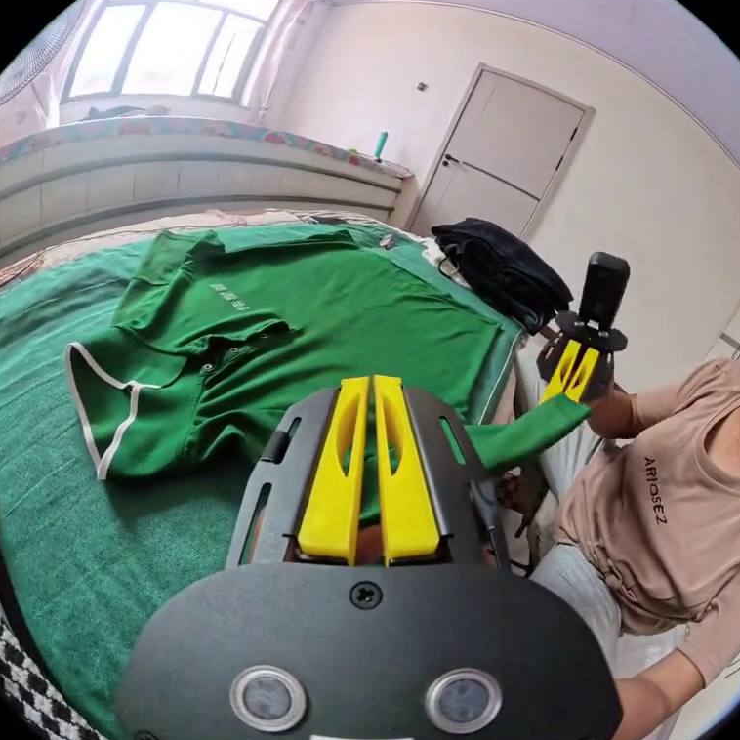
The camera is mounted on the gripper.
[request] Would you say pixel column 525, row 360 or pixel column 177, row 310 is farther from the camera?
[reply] Between pixel column 525, row 360 and pixel column 177, row 310, the greater distance from the camera belongs to pixel column 525, row 360.
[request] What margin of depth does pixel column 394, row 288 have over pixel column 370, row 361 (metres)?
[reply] Compared with pixel column 370, row 361, pixel column 394, row 288 is farther from the lens by 0.287 m.
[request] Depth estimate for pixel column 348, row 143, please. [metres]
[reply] The distance from the camera to pixel column 348, row 143 comes out to 2.774 m.
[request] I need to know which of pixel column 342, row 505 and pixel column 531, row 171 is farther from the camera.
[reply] Of the two, pixel column 342, row 505 and pixel column 531, row 171, the farther is pixel column 531, row 171.
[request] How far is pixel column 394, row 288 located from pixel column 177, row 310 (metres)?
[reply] The vector from pixel column 394, row 288 to pixel column 177, row 310 has a length of 0.550 m.
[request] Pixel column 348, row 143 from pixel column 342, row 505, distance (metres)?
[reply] In the real scene, pixel column 348, row 143 and pixel column 342, row 505 are separated by 3.943 m, point to point.
